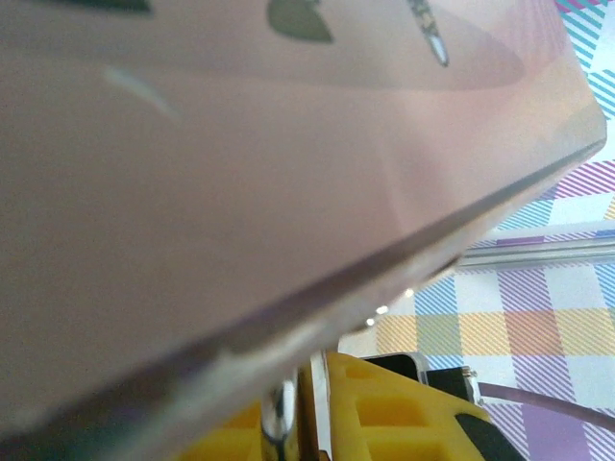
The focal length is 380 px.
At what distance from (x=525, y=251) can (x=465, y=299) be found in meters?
0.158

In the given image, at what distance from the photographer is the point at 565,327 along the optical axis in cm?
71.4

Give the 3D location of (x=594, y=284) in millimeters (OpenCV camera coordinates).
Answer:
(573, 104, 731)

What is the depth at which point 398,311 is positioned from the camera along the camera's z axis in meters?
0.848

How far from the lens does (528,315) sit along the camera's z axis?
29.45 inches

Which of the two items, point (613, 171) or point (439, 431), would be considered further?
point (613, 171)

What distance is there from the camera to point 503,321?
760mm

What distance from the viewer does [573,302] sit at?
2.398 ft

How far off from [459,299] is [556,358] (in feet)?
0.656

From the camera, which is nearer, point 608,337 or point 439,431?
point 439,431

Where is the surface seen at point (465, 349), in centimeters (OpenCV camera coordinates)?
(33.1, 23.8, 76.0)

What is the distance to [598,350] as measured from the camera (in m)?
0.678

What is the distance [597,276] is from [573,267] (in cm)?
4.1

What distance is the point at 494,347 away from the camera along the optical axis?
742 mm

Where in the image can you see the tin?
[240,173]

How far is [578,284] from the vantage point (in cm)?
74.1

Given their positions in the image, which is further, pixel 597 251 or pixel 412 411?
pixel 597 251

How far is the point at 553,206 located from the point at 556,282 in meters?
0.180
